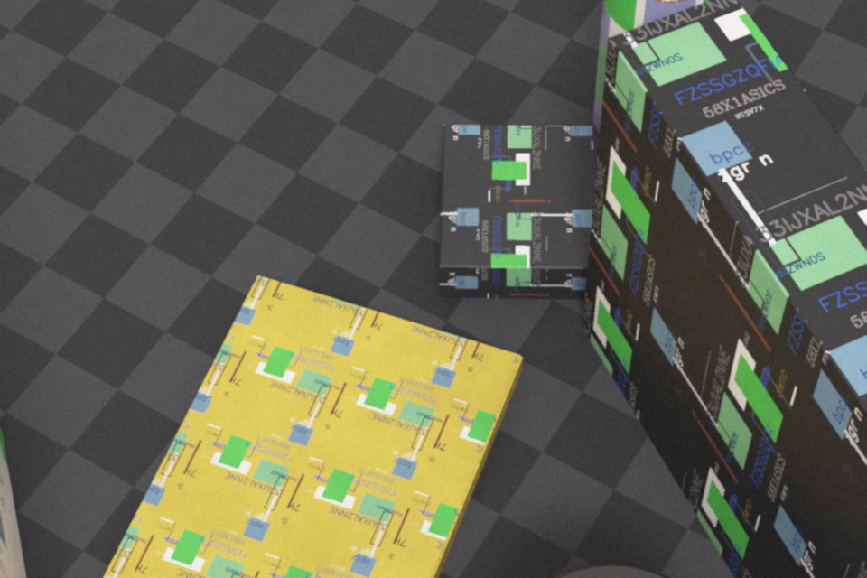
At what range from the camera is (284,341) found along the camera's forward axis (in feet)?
2.80

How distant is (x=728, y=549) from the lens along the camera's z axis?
0.79 metres

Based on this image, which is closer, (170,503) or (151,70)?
(170,503)

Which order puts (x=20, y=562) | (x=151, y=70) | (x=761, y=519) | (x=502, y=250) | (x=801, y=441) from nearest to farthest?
(x=801, y=441)
(x=761, y=519)
(x=20, y=562)
(x=502, y=250)
(x=151, y=70)

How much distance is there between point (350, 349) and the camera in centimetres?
85.2

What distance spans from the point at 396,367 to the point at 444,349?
0.96 inches

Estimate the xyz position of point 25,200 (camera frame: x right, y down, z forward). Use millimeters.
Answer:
(-204, -45, 918)

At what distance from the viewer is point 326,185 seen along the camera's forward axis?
0.92 meters

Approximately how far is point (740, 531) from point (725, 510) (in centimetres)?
1.2

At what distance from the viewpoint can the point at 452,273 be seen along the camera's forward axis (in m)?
0.86

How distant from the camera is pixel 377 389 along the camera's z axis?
83.9cm

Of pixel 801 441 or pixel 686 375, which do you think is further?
pixel 686 375

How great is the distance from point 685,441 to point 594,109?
7.90 inches

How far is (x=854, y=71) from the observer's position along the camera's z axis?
0.95m

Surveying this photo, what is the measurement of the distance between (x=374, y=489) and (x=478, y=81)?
0.818ft

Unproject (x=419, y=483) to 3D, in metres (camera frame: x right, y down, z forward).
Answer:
(-0.006, 0.086, 0.812)

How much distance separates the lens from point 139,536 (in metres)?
0.80
